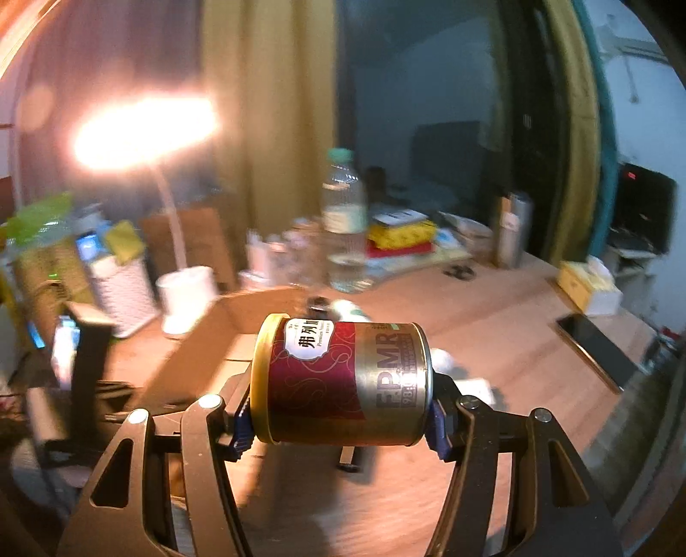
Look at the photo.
> how far away is the box at <232, 339> from the camera in this shot
Maybe 32.6 centimetres.
> Distance of the surface at <254, 156> from the lens?
It's roughly 47.1 centimetres from the lens.
> Out of the surface at <493, 283> and the surface at <378, 241>, which one is the farther away?
The surface at <378, 241> is further.
> how about the surface at <227, 118>, is it farther than 75 centimetres from the camera
Answer yes or no.
No
